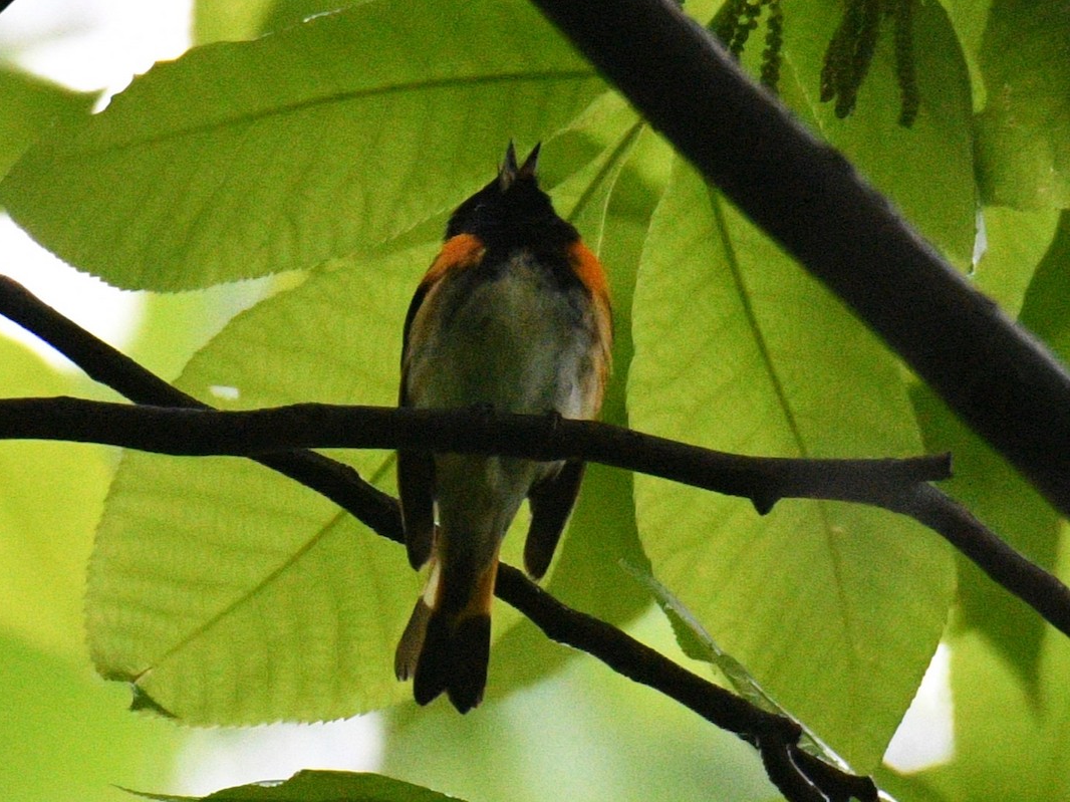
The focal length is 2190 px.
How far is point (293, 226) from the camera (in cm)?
38.5
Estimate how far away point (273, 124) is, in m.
0.389
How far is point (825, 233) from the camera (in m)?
0.290
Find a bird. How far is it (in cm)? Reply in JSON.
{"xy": [500, 362], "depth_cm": 52.8}
